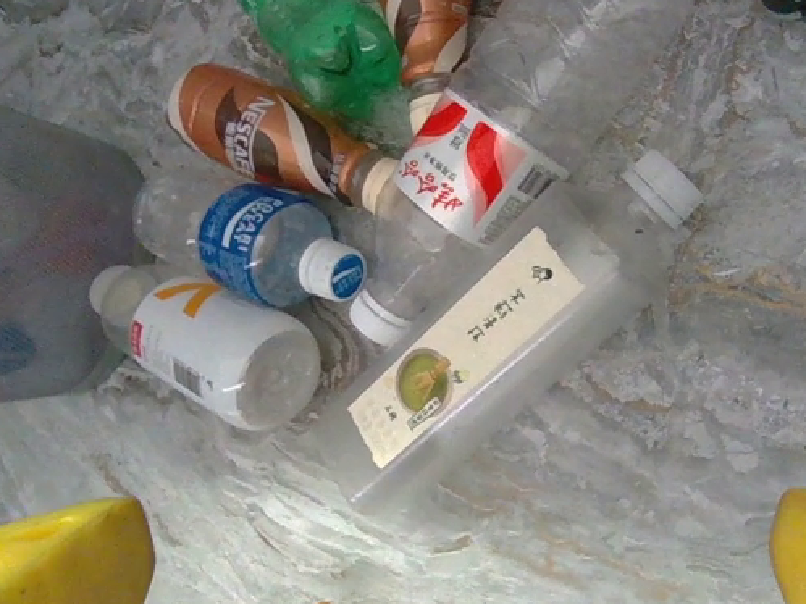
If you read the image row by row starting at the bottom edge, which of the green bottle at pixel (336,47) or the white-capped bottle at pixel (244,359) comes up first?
The white-capped bottle
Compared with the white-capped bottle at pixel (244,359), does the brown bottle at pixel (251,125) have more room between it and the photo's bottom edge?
Yes
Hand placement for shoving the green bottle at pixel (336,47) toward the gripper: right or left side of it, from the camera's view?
Left
